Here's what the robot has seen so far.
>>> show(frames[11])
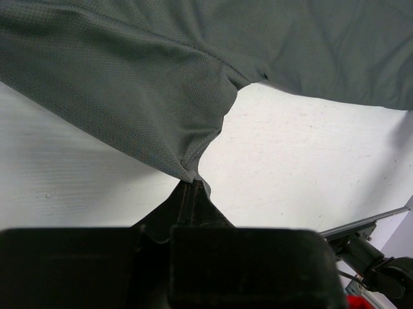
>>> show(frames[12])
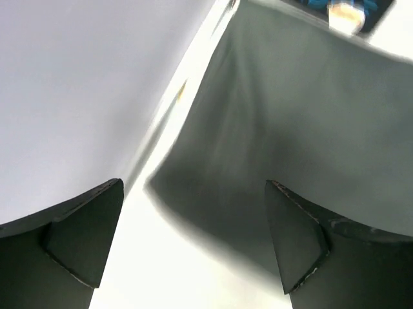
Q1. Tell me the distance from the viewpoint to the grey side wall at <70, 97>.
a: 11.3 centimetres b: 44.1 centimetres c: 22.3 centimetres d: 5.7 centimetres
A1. c: 22.3 centimetres

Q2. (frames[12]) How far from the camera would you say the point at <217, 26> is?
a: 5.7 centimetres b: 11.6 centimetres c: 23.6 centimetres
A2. c: 23.6 centimetres

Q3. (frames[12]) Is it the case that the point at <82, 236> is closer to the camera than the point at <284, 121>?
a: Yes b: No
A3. a: Yes

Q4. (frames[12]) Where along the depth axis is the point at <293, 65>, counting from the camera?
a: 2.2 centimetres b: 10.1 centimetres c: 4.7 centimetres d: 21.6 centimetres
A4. d: 21.6 centimetres

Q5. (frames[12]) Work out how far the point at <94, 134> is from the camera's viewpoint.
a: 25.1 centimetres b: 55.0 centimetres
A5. a: 25.1 centimetres

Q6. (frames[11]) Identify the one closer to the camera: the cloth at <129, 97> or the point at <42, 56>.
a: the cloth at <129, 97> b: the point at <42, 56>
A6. b: the point at <42, 56>

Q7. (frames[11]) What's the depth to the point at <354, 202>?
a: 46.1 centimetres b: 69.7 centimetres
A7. a: 46.1 centimetres

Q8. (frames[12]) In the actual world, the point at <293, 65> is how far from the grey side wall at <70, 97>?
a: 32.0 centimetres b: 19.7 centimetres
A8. b: 19.7 centimetres

